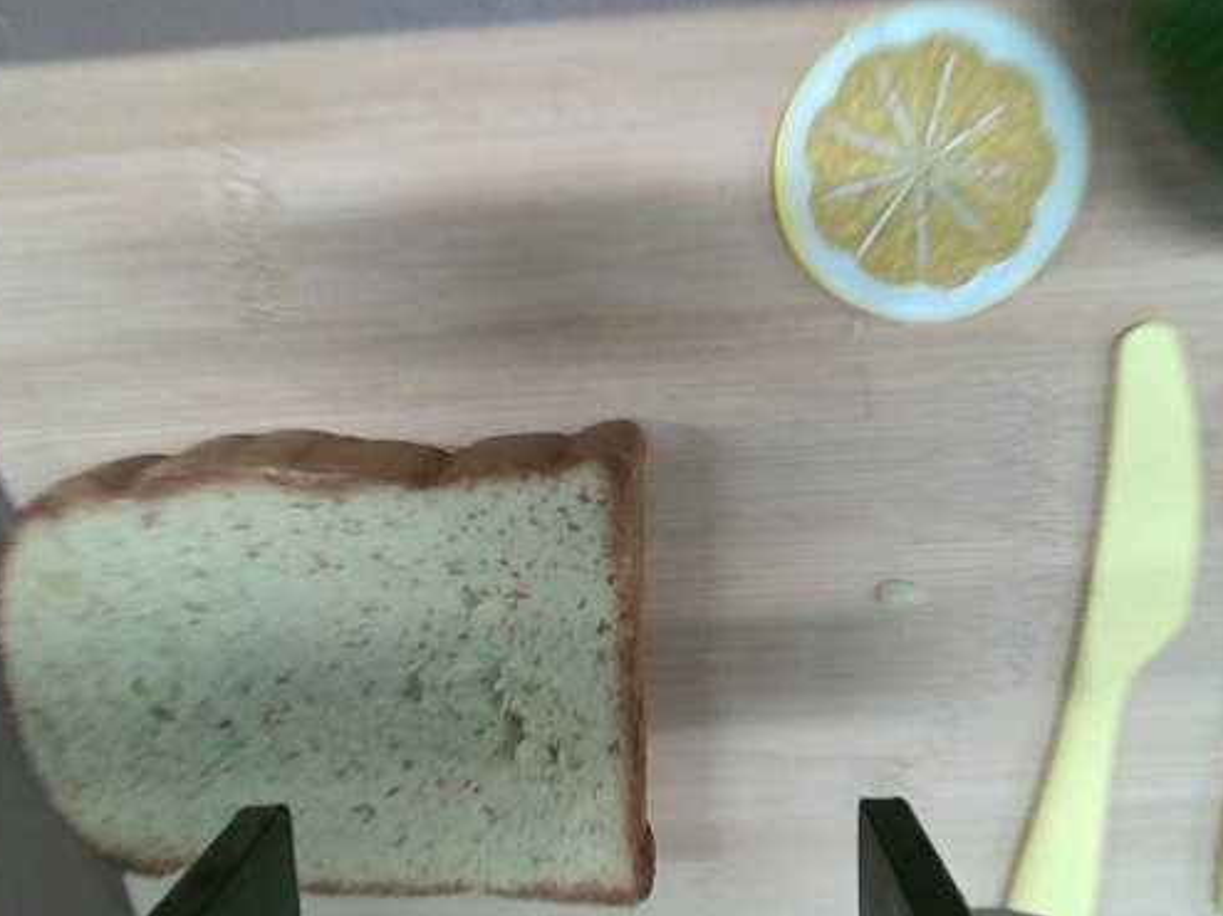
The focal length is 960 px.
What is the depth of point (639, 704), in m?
0.21
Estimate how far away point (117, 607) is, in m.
0.21
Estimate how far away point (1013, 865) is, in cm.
24.3
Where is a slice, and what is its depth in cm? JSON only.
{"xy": [328, 687], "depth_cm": 21.2}
